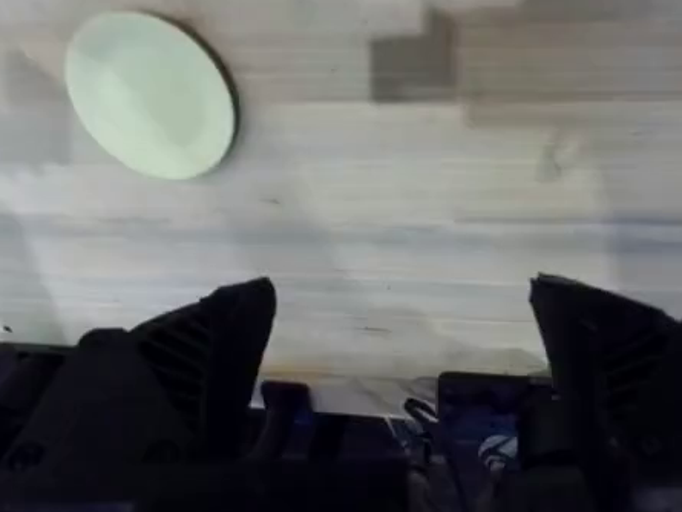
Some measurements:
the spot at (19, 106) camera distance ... 17 inches
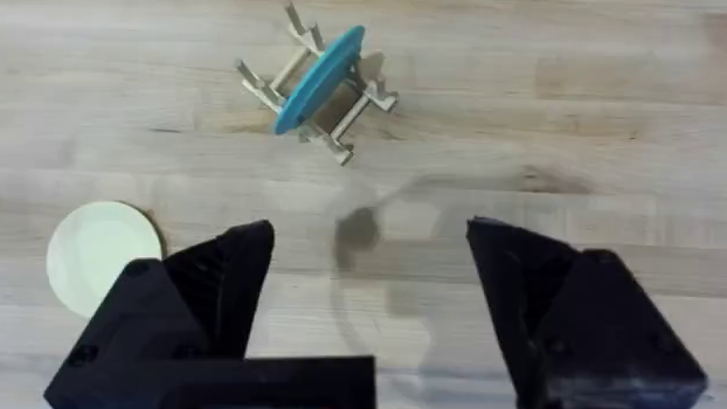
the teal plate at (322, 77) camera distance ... 12 inches
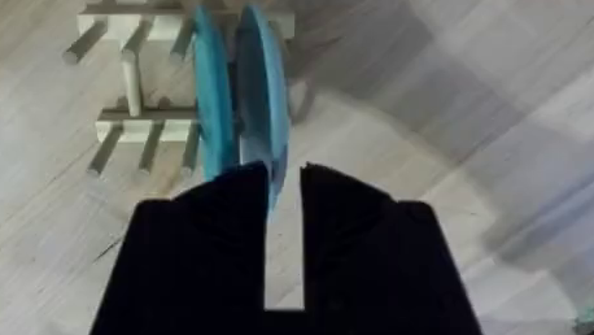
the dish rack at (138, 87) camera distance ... 11 inches
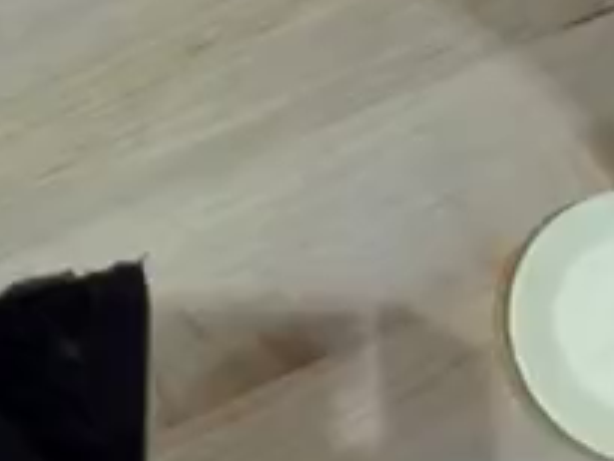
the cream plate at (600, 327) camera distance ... 19 inches
